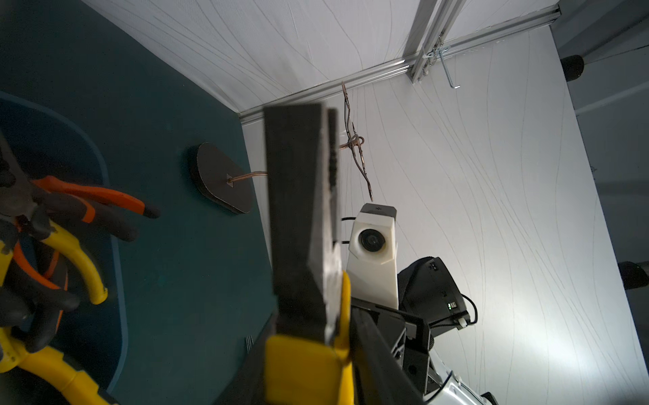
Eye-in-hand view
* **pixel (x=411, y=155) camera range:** 27 in.
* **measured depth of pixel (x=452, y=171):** 26 in.
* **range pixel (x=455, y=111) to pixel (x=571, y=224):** 16 in.
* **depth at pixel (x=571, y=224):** 24 in.
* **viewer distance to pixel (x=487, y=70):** 26 in.
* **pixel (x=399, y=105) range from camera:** 27 in.
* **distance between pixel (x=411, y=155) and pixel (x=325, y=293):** 27 in.
